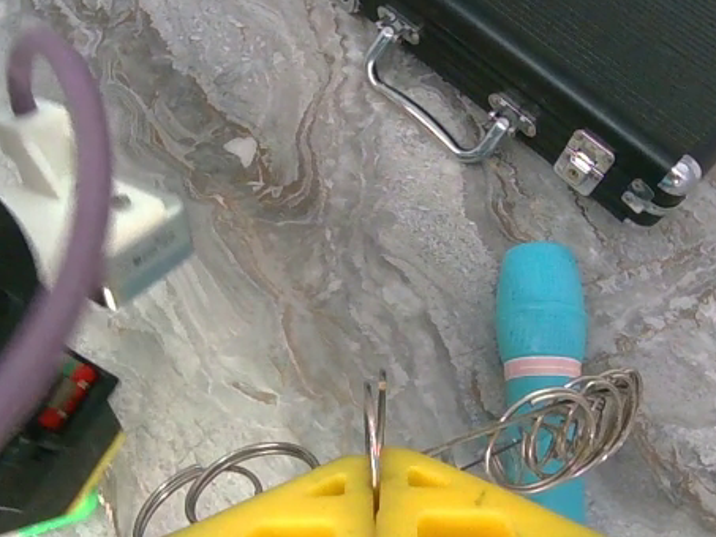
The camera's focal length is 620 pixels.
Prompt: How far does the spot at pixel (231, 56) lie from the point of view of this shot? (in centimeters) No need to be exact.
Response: 40 cm.

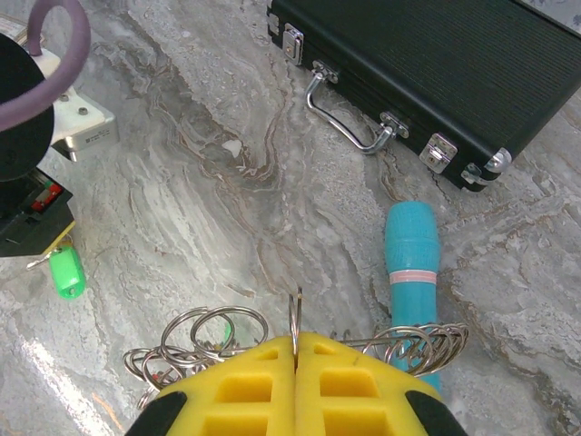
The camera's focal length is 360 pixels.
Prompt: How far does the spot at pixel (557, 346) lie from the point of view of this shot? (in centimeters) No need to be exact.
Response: 29 cm.

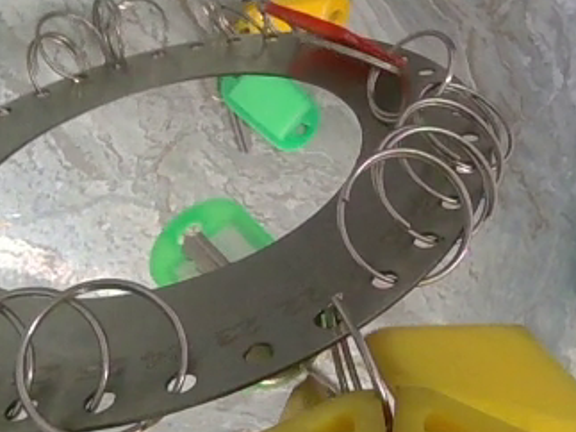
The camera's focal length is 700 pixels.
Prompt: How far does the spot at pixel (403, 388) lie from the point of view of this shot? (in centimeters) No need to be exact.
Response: 9 cm.

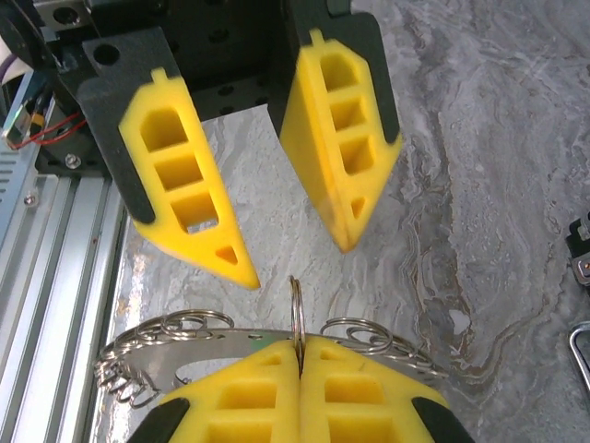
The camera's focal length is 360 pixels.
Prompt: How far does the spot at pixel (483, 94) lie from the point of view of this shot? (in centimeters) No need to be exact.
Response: 46 cm.

